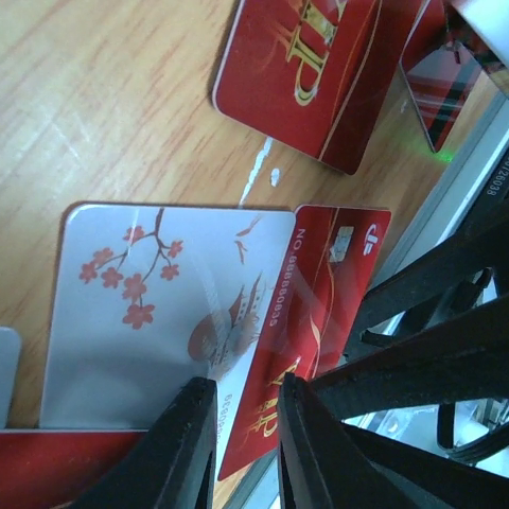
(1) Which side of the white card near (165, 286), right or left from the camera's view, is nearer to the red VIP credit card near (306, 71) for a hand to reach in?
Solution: right
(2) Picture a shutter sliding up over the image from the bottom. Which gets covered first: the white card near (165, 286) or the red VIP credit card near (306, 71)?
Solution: the white card
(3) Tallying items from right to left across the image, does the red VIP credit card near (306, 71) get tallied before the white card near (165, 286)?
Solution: yes
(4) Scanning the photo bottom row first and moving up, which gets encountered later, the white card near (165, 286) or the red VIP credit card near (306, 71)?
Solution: the red VIP credit card
